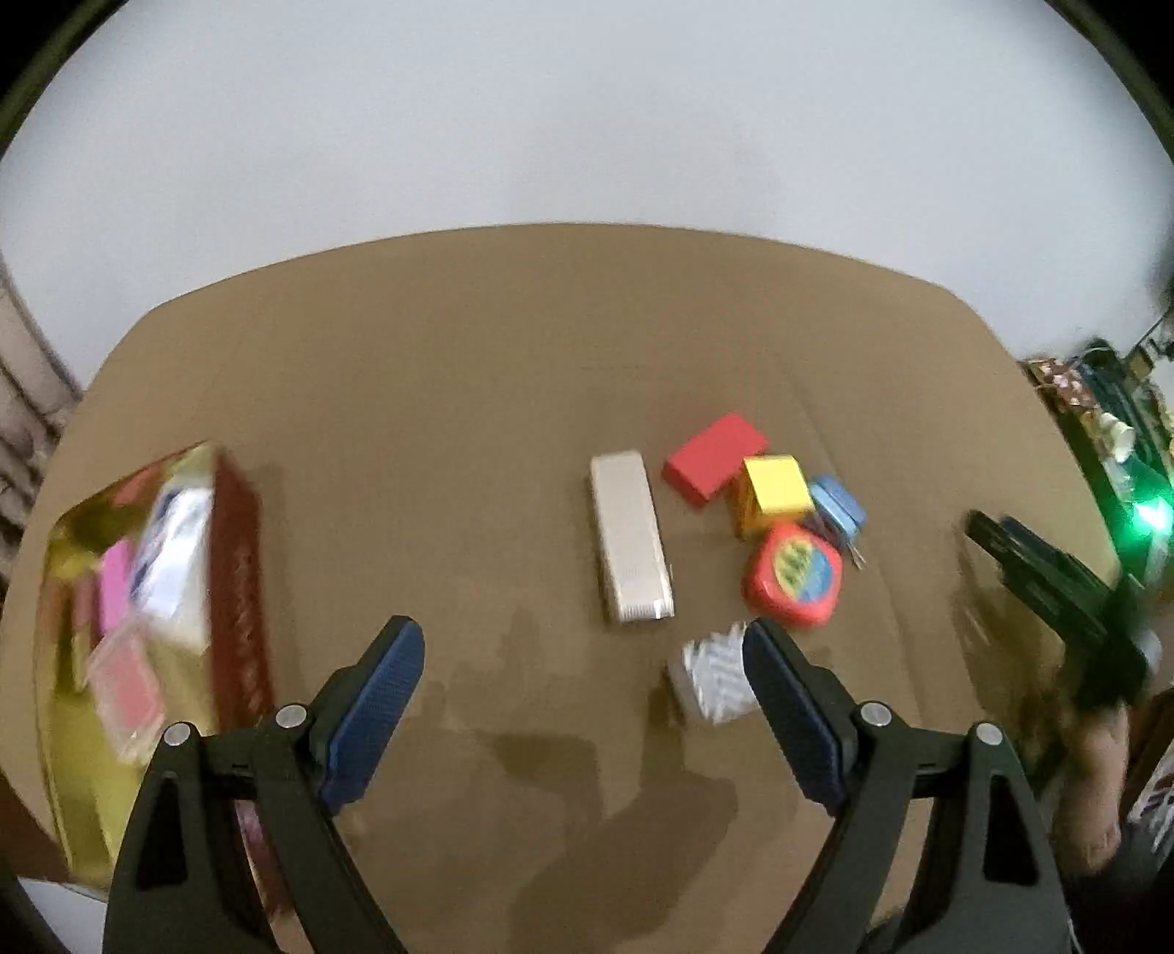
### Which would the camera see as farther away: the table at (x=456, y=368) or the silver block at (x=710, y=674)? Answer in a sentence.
Checking the table at (x=456, y=368) against the silver block at (x=710, y=674), the farther from the camera turns out to be the table.

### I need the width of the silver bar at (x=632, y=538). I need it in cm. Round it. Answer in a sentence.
Width-wise, the silver bar at (x=632, y=538) comes in at 3 cm.

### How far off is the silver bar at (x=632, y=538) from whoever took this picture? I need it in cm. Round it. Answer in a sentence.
The range from the camera to the silver bar at (x=632, y=538) is 19 cm.

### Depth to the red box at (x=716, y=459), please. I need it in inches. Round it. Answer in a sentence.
From the viewpoint of this photo, the red box at (x=716, y=459) is 9 in away.

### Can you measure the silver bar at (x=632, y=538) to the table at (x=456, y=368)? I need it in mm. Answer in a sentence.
The silver bar at (x=632, y=538) and the table at (x=456, y=368) are 155 mm apart.

